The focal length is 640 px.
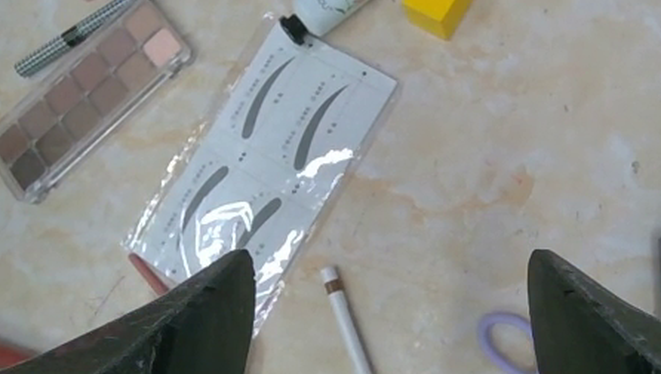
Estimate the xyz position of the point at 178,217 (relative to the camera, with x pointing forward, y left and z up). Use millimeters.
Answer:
(363, 82, -16)

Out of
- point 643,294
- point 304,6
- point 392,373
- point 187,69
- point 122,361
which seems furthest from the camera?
point 187,69

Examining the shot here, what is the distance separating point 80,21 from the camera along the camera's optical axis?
1.336 feet

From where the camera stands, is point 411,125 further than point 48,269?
No

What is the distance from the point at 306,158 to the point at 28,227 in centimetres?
17.0

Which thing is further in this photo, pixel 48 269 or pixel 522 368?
pixel 48 269

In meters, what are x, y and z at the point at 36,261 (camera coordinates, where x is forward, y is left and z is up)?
(0.386, 0.165, -0.042)

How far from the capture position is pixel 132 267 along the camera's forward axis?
0.367 meters

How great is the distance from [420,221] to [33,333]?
226 mm

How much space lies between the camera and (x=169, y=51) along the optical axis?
380 millimetres

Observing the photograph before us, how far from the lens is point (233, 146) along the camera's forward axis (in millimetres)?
361

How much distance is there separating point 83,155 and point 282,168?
0.122 metres

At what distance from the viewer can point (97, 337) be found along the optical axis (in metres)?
0.098

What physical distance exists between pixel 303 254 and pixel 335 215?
0.086ft

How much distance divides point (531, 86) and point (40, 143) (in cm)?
28.2

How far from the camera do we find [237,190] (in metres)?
0.355

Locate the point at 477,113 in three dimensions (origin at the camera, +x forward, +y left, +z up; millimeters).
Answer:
(324, -76, 38)

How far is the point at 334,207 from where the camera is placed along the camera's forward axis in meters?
0.338

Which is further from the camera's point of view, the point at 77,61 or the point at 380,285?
the point at 77,61

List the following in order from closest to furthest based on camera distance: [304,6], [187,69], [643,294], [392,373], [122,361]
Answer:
[122,361] < [643,294] < [392,373] < [304,6] < [187,69]

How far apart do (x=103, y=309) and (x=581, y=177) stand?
265mm

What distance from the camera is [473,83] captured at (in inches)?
12.90

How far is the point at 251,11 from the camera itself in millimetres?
374
